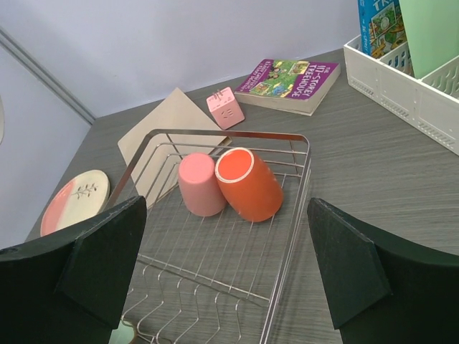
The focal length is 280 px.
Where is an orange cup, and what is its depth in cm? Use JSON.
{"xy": [251, 188], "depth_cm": 37.4}
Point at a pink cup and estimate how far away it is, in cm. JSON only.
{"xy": [204, 200], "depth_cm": 43.4}
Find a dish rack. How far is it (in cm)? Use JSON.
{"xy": [208, 282], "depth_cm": 43.7}
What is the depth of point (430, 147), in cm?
41.3
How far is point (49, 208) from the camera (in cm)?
72.8
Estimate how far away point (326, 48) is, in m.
0.649
